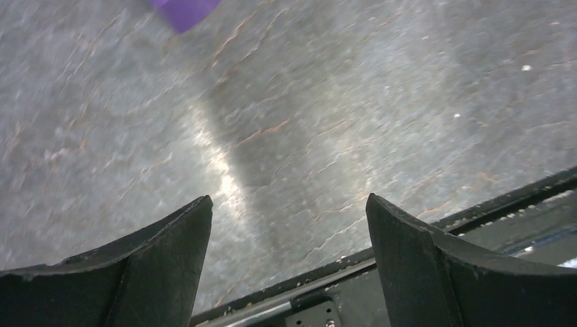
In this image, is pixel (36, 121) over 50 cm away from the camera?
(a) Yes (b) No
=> (b)
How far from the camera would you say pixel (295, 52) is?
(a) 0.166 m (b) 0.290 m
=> (b)
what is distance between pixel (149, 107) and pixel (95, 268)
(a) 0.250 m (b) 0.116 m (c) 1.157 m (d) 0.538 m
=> (a)
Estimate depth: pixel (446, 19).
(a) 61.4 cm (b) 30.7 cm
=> (b)
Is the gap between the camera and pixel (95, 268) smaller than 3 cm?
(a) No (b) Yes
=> (a)
